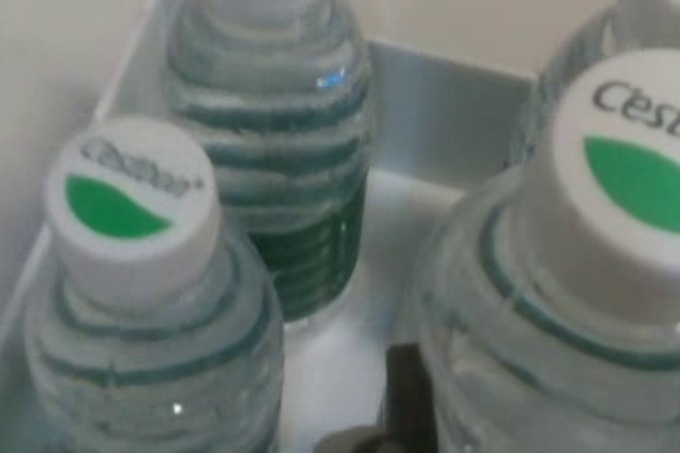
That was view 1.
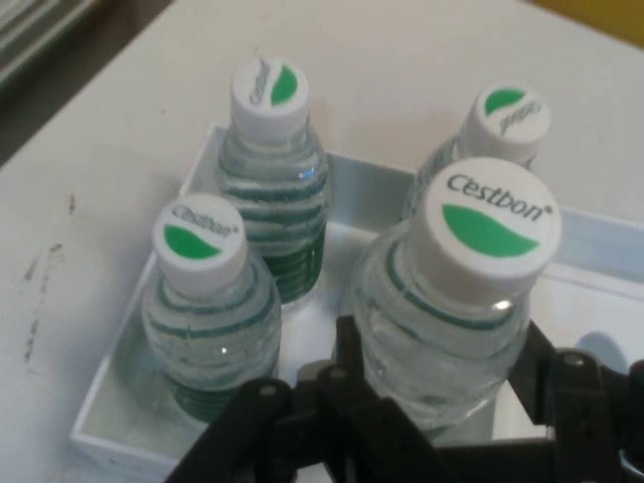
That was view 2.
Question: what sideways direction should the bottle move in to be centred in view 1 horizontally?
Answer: Right.

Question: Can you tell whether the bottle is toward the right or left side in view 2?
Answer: Left.

